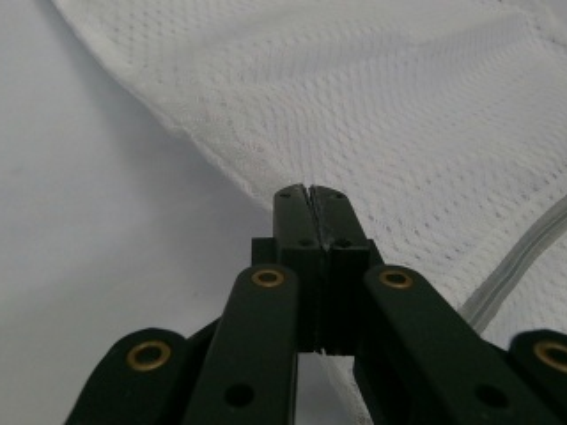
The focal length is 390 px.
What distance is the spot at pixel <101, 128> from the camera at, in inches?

around 6.3 in

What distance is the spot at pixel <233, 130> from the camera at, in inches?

around 6.9 in

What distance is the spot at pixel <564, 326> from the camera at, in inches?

around 7.1 in

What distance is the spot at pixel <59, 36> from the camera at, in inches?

around 7.1 in

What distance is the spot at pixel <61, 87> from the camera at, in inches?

around 6.5 in

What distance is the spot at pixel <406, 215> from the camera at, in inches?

around 7.3 in

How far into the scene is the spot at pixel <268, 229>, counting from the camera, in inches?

around 6.0 in

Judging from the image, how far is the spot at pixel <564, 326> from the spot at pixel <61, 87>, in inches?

around 9.9 in

